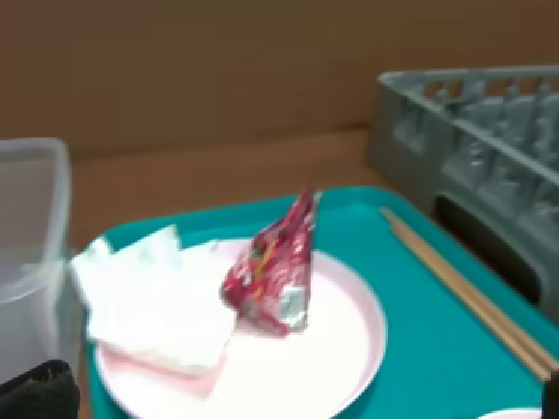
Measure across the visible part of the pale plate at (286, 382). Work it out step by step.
Physical size ≈ 16.9 cm
Edges: (134, 418), (382, 311)
Size in the image = √((382 − 134)² + (418 − 311)²) = 270 px
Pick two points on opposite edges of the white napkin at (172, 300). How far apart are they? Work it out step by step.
Physical size ≈ 8.1 cm
Edges: (89, 320), (219, 290)
Size in the image = √((219 − 89)² + (320 − 290)²) = 133 px
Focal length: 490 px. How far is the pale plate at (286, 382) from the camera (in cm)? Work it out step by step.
Depth = focal length × physical size / size in the image = 490 × 16.9 / 270 = 30.7 cm
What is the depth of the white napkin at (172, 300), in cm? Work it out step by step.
Depth = focal length × physical size / size in the image = 490 × 8.1 / 133 = 29.8 cm
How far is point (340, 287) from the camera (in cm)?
37.5
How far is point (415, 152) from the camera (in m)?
0.518
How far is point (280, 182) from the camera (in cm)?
54.9
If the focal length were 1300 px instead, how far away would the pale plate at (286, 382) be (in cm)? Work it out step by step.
Depth = focal length × physical size / size in the image = 1300 × 16.9 / 270 = 81.4 cm
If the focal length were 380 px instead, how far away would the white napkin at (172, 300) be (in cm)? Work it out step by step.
Depth = focal length × physical size / size in the image = 380 × 8.1 / 133 = 23.1 cm
